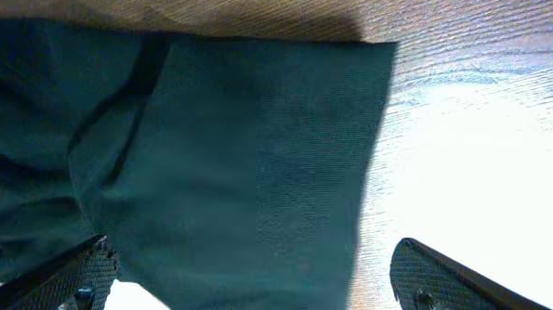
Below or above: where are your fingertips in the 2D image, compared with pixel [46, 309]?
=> The fingertips appear above pixel [46, 309] in the 2D image.
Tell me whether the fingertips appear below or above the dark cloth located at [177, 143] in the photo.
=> The fingertips appear below the dark cloth located at [177, 143] in the photo.
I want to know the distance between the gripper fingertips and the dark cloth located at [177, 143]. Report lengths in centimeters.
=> Distance is 12.7 cm.
